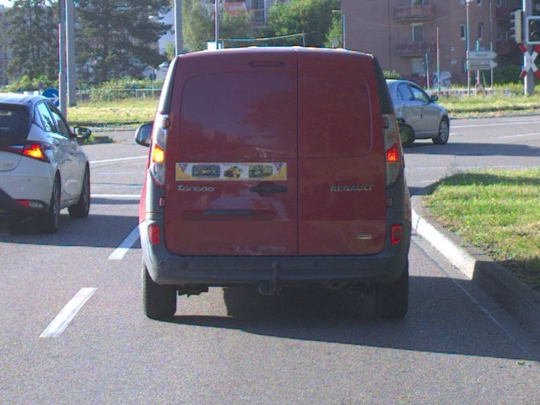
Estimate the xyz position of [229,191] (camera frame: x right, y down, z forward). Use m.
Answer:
(-0.25, -0.06, 13.07)

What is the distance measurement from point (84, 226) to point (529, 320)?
9.87m

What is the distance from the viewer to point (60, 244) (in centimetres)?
2044

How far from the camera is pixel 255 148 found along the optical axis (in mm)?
13047

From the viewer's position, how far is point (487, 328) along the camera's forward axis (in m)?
13.7

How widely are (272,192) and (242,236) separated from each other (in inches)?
13.2

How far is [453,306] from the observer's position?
1497cm

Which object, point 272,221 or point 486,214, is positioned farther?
point 486,214

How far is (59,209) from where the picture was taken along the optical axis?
21.3 meters

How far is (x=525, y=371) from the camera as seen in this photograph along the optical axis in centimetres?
1163

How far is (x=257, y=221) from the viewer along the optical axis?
13.1m

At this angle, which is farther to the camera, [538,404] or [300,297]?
[300,297]

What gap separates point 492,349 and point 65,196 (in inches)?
376

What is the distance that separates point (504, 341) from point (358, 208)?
1198mm

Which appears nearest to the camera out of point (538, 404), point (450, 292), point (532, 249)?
point (538, 404)

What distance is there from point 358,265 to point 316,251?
0.29 metres

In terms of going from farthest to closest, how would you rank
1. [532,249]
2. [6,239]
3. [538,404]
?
1. [6,239]
2. [532,249]
3. [538,404]

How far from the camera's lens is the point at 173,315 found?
1346 centimetres

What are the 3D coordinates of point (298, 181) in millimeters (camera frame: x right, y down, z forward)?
(179, -126, 13091)

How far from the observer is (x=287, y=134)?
42.9 feet

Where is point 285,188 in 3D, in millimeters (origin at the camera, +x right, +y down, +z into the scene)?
(92, -85, 13050)

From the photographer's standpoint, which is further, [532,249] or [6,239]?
[6,239]

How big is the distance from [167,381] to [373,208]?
92.4 inches
